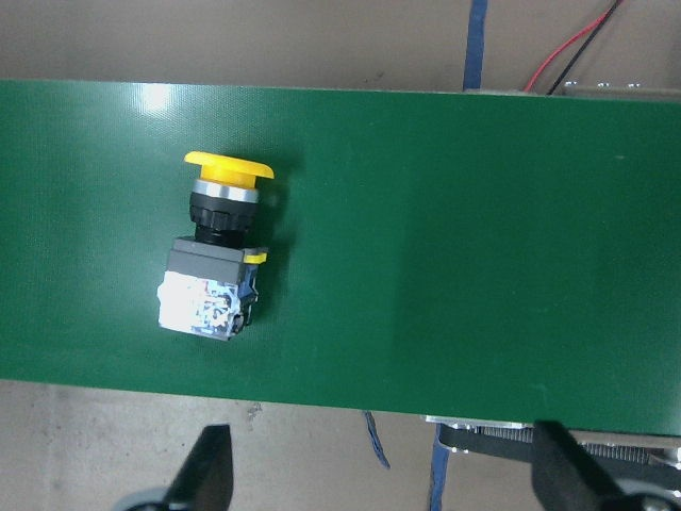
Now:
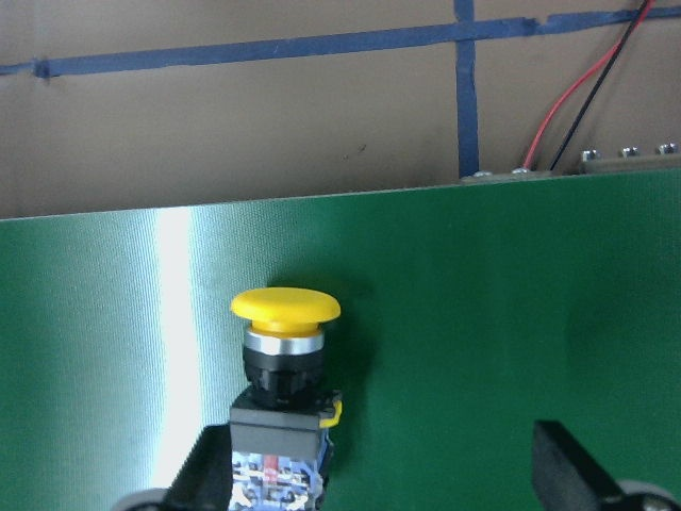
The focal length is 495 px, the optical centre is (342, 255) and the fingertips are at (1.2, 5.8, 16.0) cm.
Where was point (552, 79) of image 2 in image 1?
[551, 33]
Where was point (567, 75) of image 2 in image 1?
[564, 31]
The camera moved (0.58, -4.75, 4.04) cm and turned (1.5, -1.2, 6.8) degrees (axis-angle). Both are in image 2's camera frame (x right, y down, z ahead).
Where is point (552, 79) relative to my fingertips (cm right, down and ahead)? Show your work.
Match in image 1: (551, 33)
Lens distortion: small
Without the rotation = (551, 33) rotated by (-1.5, 1.2, -6.8) degrees = (534, 23)
Shift in y = 23 - 79 = -56 px
Pixels from centre = 23 - 255 = -232 px
Depth = (focal length * move down - pixels from centre * move ahead) / shift = (495 * (-4.75) - (-232) * 4.04) / (-56) = (-2351.25 - (-937.28)) / (-56) = -1413.97 / (-56) = 25.2 cm
Right of the camera = (x - centre x) * depth / focal length = (552 - 342) * 25.2 / 495 = 10.7 cm
Down from the camera = (y - centre y) * depth / focal length = (79 - 255) * 25.2 / 495 = -9.0 cm
Offset = (right, down, depth) - fingertips = (10.7, -9.0, 25.2) - (1.2, 5.8, 16.0) = (9.5, -14.8, 9.2) cm
Between the fingers? no
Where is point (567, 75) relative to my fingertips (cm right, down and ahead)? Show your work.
Match in image 1: (564, 31)
Lens distortion: small
Without the rotation = (564, 31) rotated by (-1.5, 1.2, -6.8) degrees = (546, 19)
Shift in y = 19 - 75 = -56 px
Pixels from centre = 19 - 255 = -236 px
Depth = (focal length * move down - pixels from centre * move ahead) / shift = (495 * (-4.75) - (-236) * 4.04) / (-56) = (-2351.25 - (-953.44)) / (-56) = -1397.81 / (-56) = 25.0 cm
Right of the camera = (x - centre x) * depth / focal length = (567 - 342) * 25.0 / 495 = 11.4 cm
Down from the camera = (y - centre y) * depth / focal length = (75 - 255) * 25.0 / 495 = -9.1 cm
Offset = (right, down, depth) - fingertips = (11.4, -9.1, 25.0) - (1.2, 5.8, 16.0) = (10.2, -14.9, 9.0) cm
Between the fingers? no
